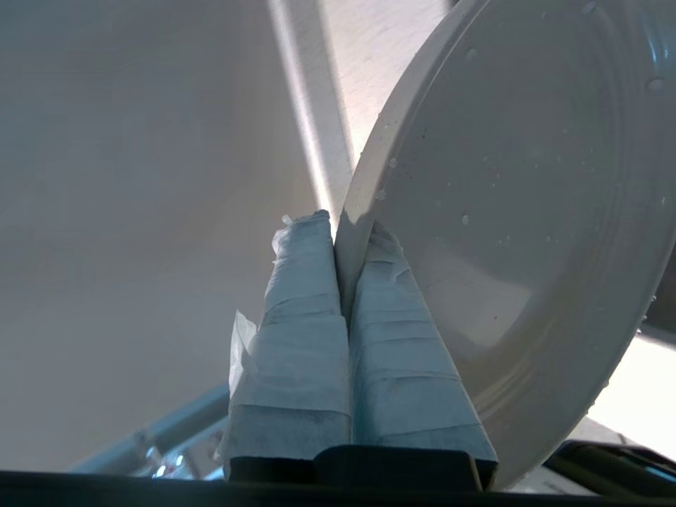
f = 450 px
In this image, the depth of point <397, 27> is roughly 37.7 centimeters.
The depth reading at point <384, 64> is 40.6 centimeters.
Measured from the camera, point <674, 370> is 32.8 centimeters away.
